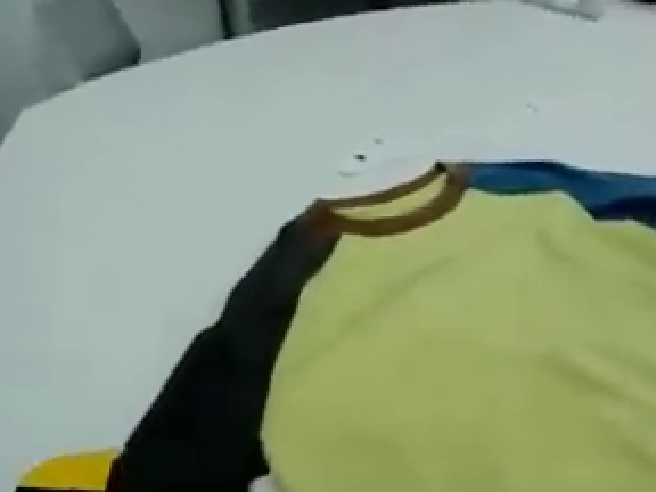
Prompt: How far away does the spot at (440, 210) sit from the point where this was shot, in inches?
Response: 15.0 inches.

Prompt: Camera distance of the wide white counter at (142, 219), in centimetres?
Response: 43.0 centimetres.

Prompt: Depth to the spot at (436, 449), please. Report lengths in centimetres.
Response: 22.5 centimetres.

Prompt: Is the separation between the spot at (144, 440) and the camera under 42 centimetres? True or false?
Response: True.

